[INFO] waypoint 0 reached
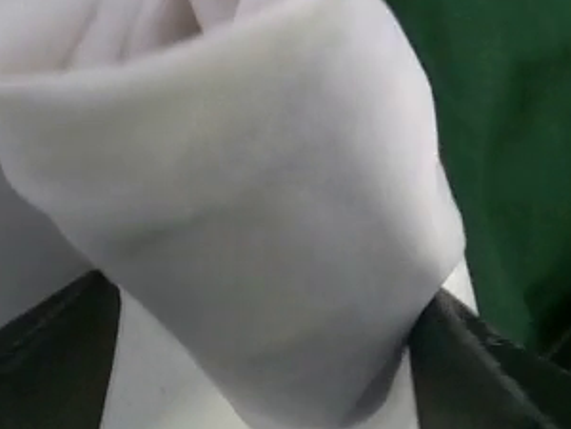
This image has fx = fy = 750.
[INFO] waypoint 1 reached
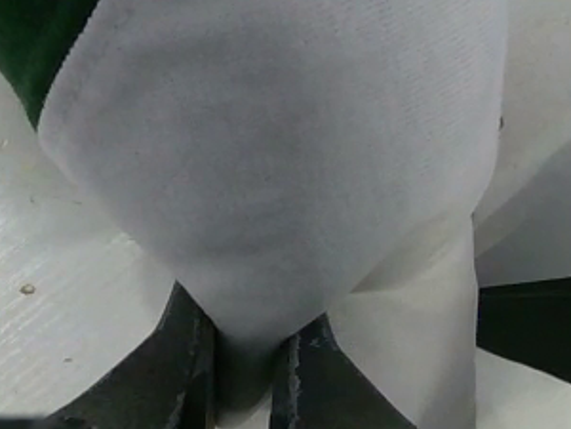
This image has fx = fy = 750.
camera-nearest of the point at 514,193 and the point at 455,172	The point at 455,172.
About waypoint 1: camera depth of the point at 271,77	10.3 centimetres.
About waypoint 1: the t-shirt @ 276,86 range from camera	10.4 centimetres.
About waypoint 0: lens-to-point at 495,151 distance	22.6 centimetres.
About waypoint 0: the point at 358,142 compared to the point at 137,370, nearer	The point at 358,142.
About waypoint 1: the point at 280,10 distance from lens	10.0 centimetres.
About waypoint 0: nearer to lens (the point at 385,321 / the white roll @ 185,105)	The white roll @ 185,105.
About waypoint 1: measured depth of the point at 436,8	10.9 centimetres.
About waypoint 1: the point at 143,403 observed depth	8.3 centimetres.
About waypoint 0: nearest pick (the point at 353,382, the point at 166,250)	The point at 166,250.
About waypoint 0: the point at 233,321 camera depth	12.2 centimetres.
